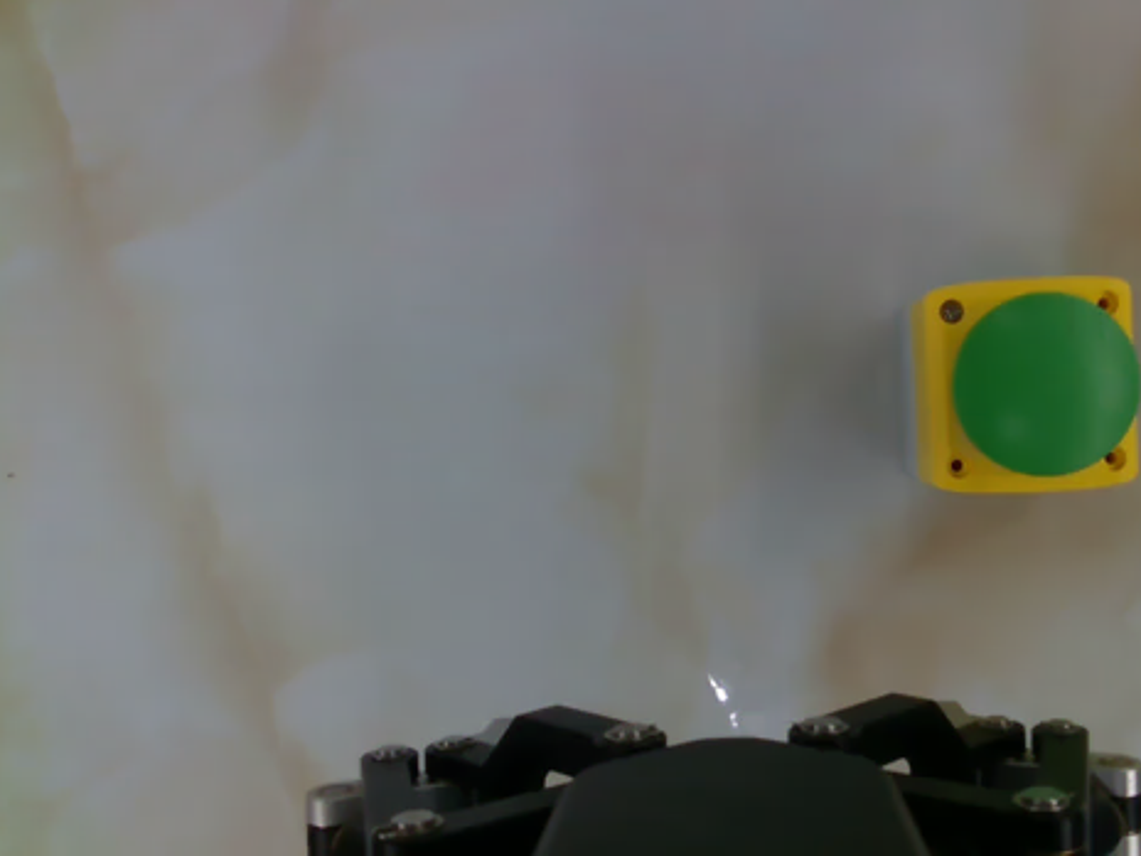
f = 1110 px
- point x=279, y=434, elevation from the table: 0.0 cm
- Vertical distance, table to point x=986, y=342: 7.9 cm
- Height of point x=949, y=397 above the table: 6.3 cm
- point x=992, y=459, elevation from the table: 8.0 cm
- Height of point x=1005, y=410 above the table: 8.2 cm
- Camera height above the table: 43.9 cm
